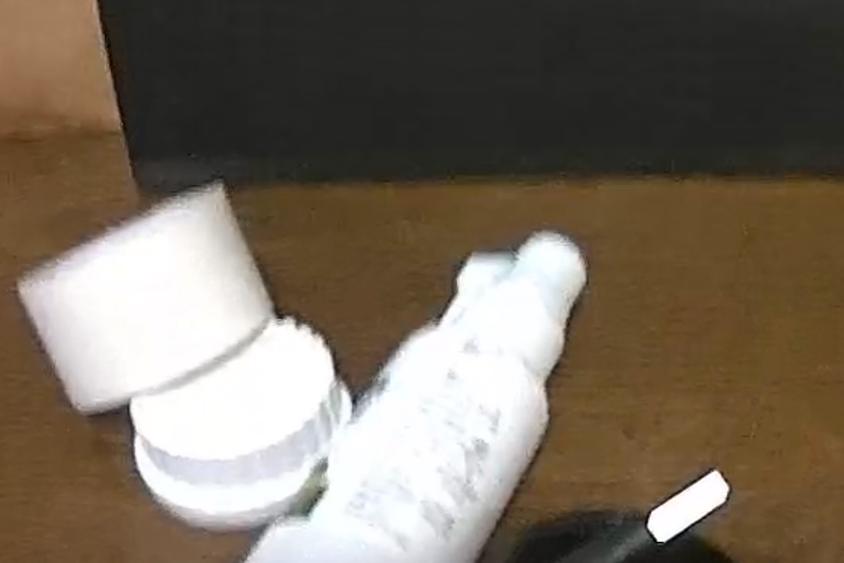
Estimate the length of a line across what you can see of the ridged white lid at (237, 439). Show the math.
True size ≈ 3.9 cm
Opposite edges: (151, 490), (338, 381)
Size in the image = √((338 − 151)² + (490 − 381)²) = 216 px
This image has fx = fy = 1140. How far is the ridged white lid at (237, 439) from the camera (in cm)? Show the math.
Depth = focal length × true size / size in the image = 1140 × 3.9 / 216 = 20.6 cm
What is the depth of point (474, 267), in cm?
22.3
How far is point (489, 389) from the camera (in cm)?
18.2
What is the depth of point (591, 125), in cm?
27.2
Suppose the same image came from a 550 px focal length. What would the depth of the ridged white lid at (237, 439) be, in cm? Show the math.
Depth = focal length × true size / size in the image = 550 × 3.9 / 216 = 9.9 cm
